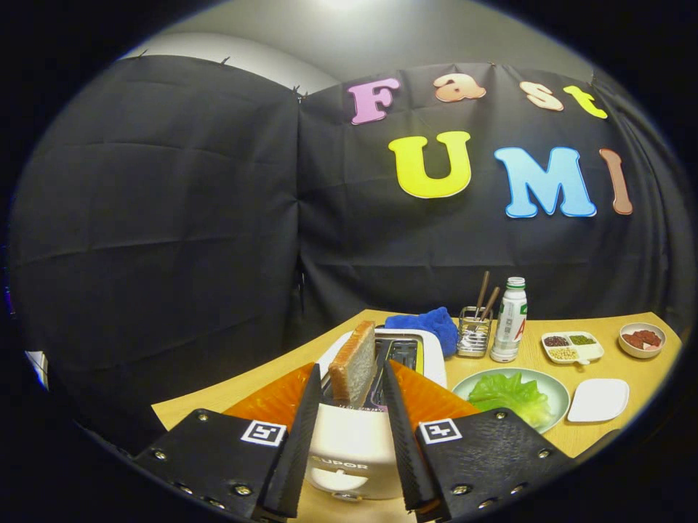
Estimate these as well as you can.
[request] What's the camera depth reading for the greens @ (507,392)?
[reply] 0.247 meters
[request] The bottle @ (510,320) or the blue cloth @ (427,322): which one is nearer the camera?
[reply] The bottle
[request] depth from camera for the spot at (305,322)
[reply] 1.115 meters
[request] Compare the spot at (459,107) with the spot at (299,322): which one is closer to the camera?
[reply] The spot at (459,107)
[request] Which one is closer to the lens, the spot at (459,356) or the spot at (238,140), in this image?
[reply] The spot at (459,356)
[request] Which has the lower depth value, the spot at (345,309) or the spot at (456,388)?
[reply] The spot at (456,388)
